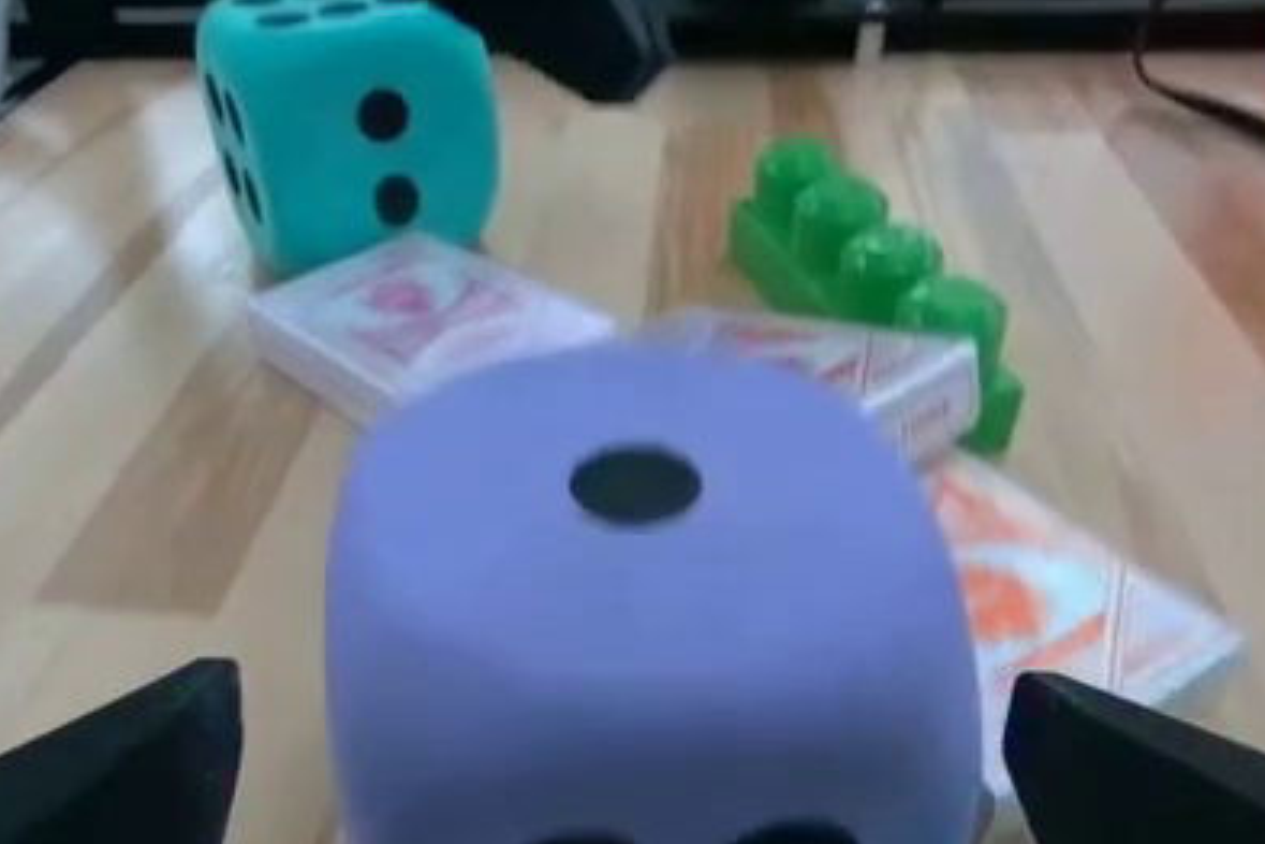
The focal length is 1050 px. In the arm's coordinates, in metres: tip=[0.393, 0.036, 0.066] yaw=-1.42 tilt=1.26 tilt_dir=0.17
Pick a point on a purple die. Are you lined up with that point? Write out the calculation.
Purple die: pixel (655, 713)
Where the gripper would land, going straight down: (633, 763)
Gap right in the image ≈ 0.002 m
Gap up in the image ≈ 0.002 m
Image right, in the arm's axes = (cos(yaw), sin(yaw)) = (cos(-1.42), sin(-1.42)) = (0.150, -0.989)
Image up, in the arm's axes = (-sin(yaw), cos(yaw)) = (0.989, 0.150)
Move = gap right · image right + gap up · image up = 0.002 · (0.150, -0.989) + 0.002 · (0.989, 0.150) = (0.002, -0.002) m
New position = tip + move = (0.393, 0.036) + (0.002, -0.002) = (0.395, 0.034) m
Distance to move = √(0.002² + (-0.002)²) = 0.003 m
Lined up (within 0.02 m)? 0.003 < 0.02, so yes
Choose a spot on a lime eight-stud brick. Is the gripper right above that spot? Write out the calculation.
Lime eight-stud brick: pixel (841, 265)
Where the gripper would land, going straight down: (633, 763)
Gap right in the image ≈ 0.072 m
Gap up in the image ≈ 0.195 m
Image right, in the arm's axes = (cos(yaw), sin(yaw)) = (cos(-1.42), sin(-1.42)) = (0.150, -0.989)
Image up, in the arm's axes = (-sin(yaw), cos(yaw)) = (0.989, 0.150)
Move = gap right · image right + gap up · image up = 0.072 · (0.150, -0.989) + 0.195 · (0.989, 0.150) = (0.204, -0.042) m
New position = tip + move = (0.393, 0.036) + (0.204, -0.042) = (0.597, -0.006) m
Distance to move = √(0.204² + (-0.042)²) = 0.208 m
Lined up (within 0.02 m)? 0.208 ≥ 0.02, so no
